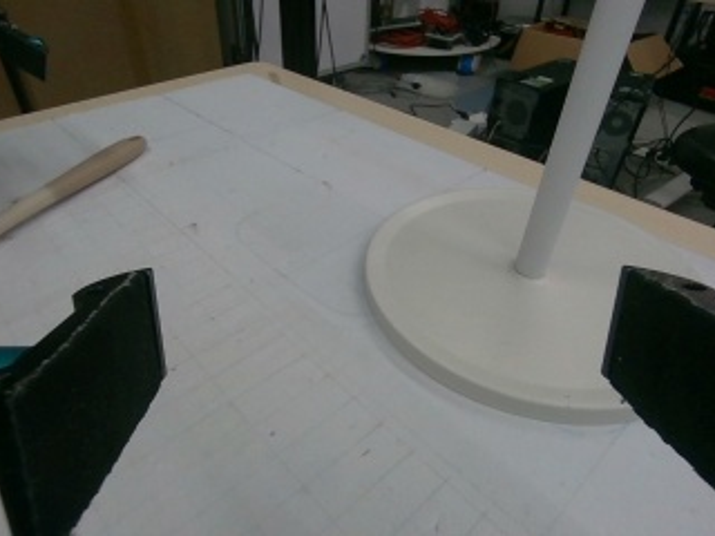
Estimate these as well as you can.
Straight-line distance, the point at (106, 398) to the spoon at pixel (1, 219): 355 millimeters.
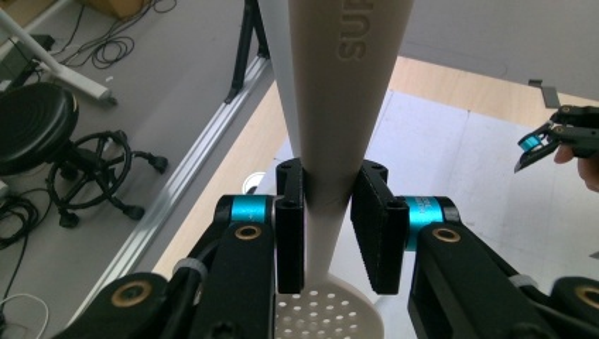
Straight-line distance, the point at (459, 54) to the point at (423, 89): 1126 millimeters.
